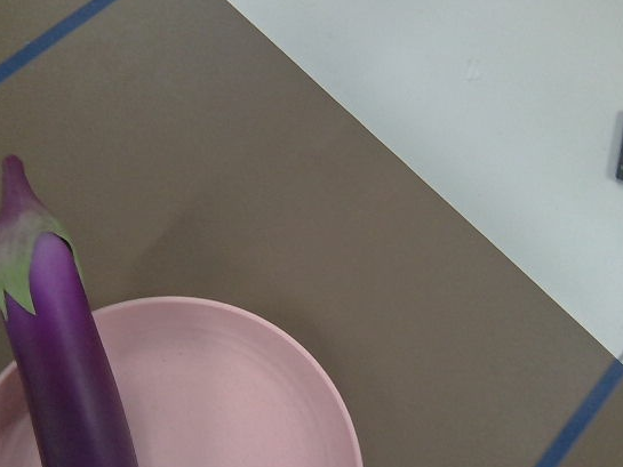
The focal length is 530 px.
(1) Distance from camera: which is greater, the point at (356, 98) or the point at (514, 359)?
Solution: point at (356, 98)
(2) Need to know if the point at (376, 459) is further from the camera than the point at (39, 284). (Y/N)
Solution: Y
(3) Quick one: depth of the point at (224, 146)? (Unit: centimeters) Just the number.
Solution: 32.0
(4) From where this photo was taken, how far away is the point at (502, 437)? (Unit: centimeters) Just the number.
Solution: 29.2
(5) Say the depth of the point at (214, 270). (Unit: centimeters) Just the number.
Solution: 30.0
